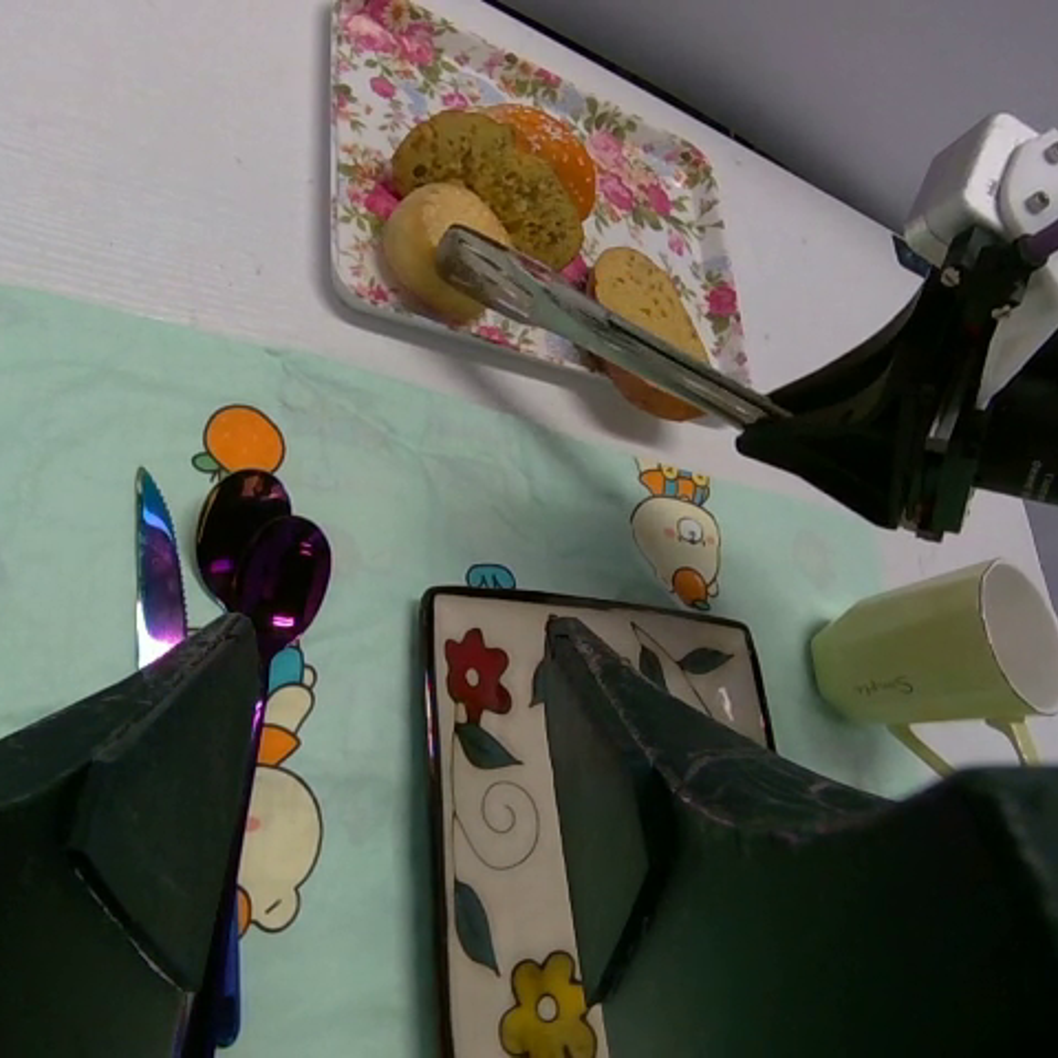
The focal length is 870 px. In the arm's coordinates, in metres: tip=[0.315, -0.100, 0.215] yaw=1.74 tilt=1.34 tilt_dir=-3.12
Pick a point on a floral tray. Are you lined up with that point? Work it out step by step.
Floral tray: at (369, 45)
Going straight down, the gripper lands at: (113, 776)
Offset right in the image ≈ 0.073 m
Offset up in the image ≈ 0.401 m
Image right, in the arm's axes = (cos(yaw), sin(yaw)) = (cos(1.74), sin(1.74)) = (-0.168, 0.986)
Image up, in the arm's axes = (-sin(yaw), cos(yaw)) = (-0.986, -0.168)
Move = offset right × image right + offset up × image up = 0.073 × (-0.168, 0.986) + 0.401 × (-0.986, -0.168) = (-0.408, 0.005) m
Goal = tip + move = (0.315, -0.100) + (-0.408, 0.005) = (-0.093, -0.095) m
Length of the move = √((-0.408)² + 0.005²) = 0.408 m
Lined up (within 0.02 m)? 0.408 ≥ 0.02, so no
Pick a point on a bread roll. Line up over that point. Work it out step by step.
Bread roll: at (428, 221)
Going straight down, the gripper lands at: (113, 776)
Offset right in the image ≈ 0.097 m
Offset up in the image ≈ 0.262 m
Image right, in the arm's axes = (cos(yaw), sin(yaw)) = (cos(1.74), sin(1.74)) = (-0.168, 0.986)
Image up, in the arm's axes = (-sin(yaw), cos(yaw)) = (-0.986, -0.168)
Move = offset right × image right + offset up × image up = 0.097 × (-0.168, 0.986) + 0.262 × (-0.986, -0.168) = (-0.275, 0.052) m
Goal = tip + move = (0.315, -0.100) + (-0.275, 0.052) = (0.040, -0.048) m
Length of the move = √((-0.275)² + 0.052²) = 0.280 m
Lined up to begin with (within 0.02 m)? 0.280 ≥ 0.02, so no
